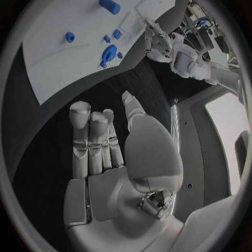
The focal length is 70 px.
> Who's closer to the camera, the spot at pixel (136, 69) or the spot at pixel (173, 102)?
The spot at pixel (136, 69)
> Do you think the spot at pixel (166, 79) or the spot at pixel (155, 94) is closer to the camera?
The spot at pixel (155, 94)
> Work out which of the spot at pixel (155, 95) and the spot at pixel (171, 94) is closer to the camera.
The spot at pixel (155, 95)
